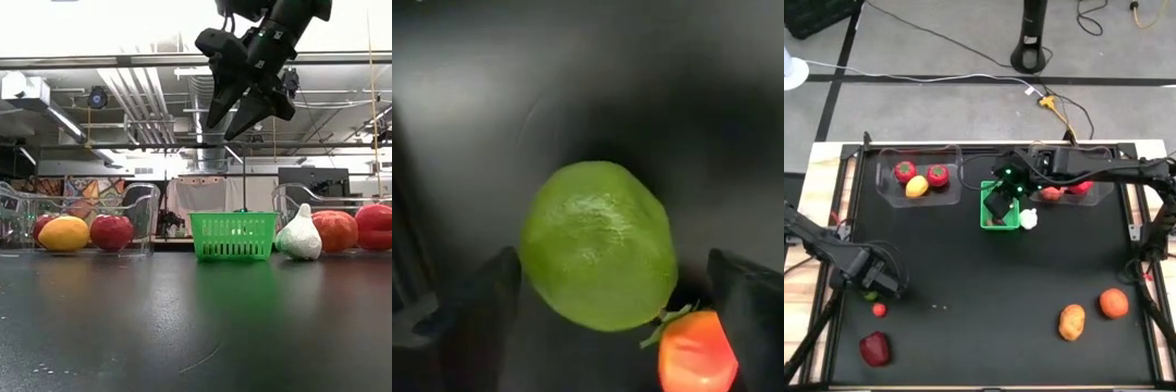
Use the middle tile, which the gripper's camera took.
Determine whether the green lime located at (598, 244) or the small red fruit located at (697, 352) is closer to the camera.
The green lime.
Can you tell how far the spot at (430, 212) is from the camera?
~14.9 cm.
What depth does the camera see the spot at (705, 78) at?
~10.9 cm.
Can you tell how far the spot at (683, 319) is from the camera?
~12.7 cm.
How far is the small red fruit located at (697, 352) from the green lime located at (598, 244)?
~5.8 cm.
